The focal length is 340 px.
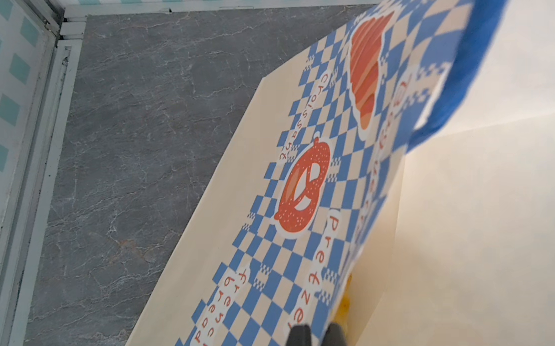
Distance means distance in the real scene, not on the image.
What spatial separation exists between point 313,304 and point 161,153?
1.156 feet

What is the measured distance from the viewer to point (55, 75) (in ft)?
1.567

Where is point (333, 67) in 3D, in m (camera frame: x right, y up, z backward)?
(0.027, 0.046, -0.151)

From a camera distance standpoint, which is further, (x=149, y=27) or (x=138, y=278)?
(x=149, y=27)

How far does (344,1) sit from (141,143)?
0.351 meters

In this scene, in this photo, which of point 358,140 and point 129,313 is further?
point 129,313

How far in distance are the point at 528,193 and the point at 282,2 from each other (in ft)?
1.390

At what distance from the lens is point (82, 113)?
44.2 cm

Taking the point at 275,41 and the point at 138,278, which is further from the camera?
the point at 275,41

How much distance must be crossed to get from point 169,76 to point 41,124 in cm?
16.7

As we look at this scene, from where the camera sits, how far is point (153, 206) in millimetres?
398

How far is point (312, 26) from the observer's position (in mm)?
465

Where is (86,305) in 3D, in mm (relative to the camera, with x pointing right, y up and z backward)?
(-191, -125, -370)

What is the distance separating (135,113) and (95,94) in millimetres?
60

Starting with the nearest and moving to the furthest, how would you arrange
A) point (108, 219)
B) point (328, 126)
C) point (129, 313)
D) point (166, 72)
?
point (328, 126), point (129, 313), point (108, 219), point (166, 72)

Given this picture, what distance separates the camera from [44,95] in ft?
1.575

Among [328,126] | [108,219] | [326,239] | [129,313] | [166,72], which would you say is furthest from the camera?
[166,72]

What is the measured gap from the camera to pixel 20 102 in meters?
0.490

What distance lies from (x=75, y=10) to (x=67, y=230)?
0.317m

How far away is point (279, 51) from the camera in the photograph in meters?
0.456

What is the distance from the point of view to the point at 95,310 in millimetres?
368

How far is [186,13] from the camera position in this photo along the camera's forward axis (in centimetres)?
48.5

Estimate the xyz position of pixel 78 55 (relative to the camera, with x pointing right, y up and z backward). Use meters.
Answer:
(-0.266, 0.151, -0.479)
